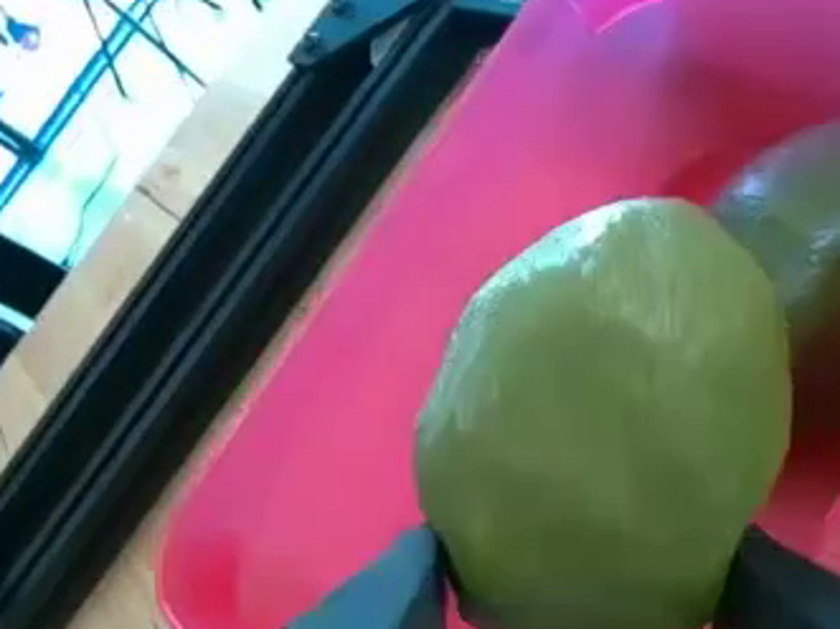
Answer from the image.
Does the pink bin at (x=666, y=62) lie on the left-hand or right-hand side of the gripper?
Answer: Pretty sure it's right.
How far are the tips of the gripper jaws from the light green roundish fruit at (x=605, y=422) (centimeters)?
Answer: The light green roundish fruit at (x=605, y=422) is 2.7 cm away.
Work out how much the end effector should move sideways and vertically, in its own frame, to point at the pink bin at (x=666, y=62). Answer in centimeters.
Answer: The alignment correction needed for the pink bin at (x=666, y=62) in the gripper frame is 2.8 cm right and 6.8 cm up.
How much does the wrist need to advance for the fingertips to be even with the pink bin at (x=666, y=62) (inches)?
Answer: Approximately 5.3 in.
